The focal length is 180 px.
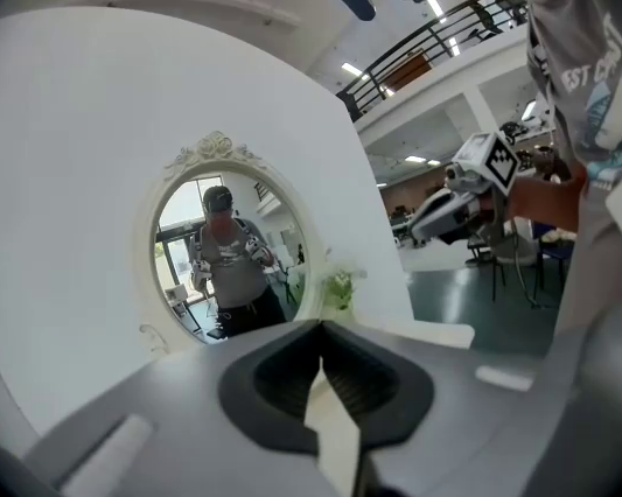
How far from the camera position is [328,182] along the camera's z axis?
2.508 ft

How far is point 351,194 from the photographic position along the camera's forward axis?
0.880m

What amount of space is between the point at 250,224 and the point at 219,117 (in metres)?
0.388

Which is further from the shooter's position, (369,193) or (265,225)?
(369,193)

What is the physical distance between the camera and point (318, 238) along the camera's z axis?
2.216 ft

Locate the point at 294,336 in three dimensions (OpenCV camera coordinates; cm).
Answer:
(-0.9, 4.8, 9.1)

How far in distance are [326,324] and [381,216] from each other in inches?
42.43

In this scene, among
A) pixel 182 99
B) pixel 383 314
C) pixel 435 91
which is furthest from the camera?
pixel 435 91

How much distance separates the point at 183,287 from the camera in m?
0.422

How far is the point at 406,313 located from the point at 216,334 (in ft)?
3.792

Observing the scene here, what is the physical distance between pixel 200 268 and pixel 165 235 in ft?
0.442

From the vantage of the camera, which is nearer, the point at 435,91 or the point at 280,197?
the point at 280,197

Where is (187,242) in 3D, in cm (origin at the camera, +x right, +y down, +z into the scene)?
(-34.6, -1.2, 43.5)

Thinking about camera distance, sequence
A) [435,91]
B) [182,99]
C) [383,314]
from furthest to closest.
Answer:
[435,91] > [383,314] > [182,99]

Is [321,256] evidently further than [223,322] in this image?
Yes

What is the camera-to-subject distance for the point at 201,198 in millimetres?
452

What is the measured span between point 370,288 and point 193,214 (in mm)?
818

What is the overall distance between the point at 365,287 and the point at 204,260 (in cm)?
69.8

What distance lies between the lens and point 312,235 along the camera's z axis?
0.666 meters

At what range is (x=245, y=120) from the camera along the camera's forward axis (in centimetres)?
51.8

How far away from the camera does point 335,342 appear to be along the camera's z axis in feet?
0.317

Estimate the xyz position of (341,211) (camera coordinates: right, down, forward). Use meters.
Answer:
(0.141, -0.170, 0.796)

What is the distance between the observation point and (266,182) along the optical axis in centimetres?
57.2
